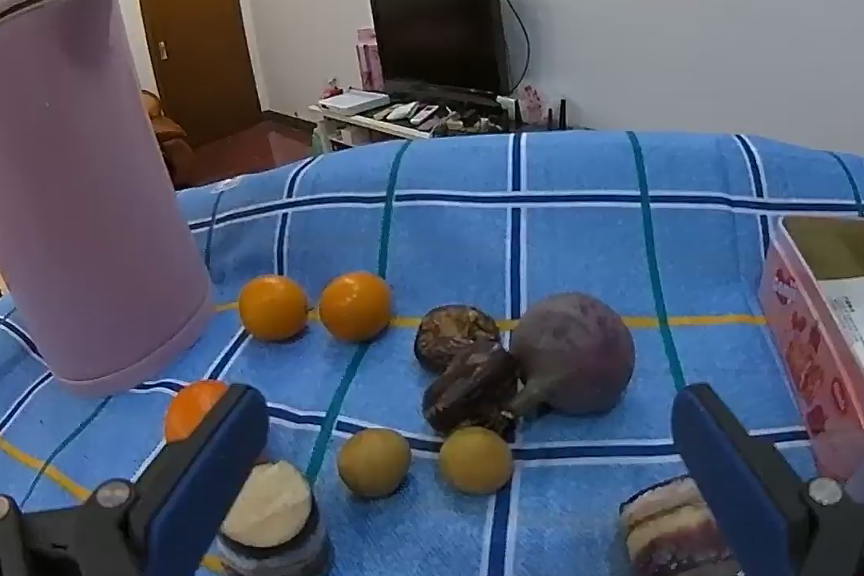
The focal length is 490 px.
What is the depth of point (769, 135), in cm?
110.9
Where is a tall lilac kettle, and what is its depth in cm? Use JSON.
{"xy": [93, 245], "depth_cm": 20.0}
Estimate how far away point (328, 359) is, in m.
0.239
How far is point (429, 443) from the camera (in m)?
0.189
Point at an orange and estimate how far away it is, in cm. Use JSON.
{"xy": [354, 307], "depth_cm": 24.3}
